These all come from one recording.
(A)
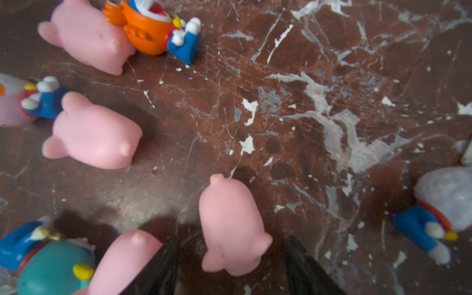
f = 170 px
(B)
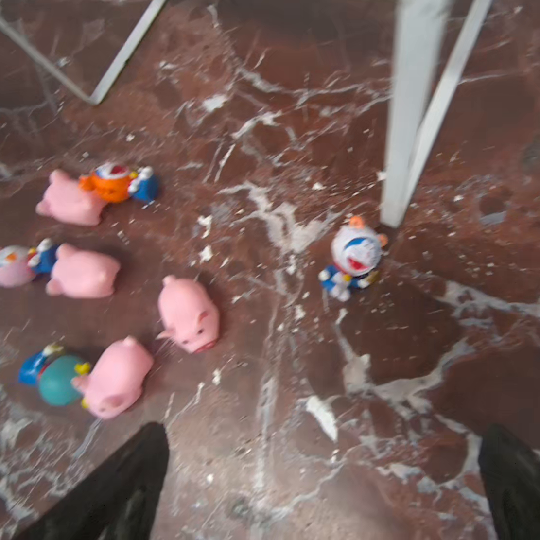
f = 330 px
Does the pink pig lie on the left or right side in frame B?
Left
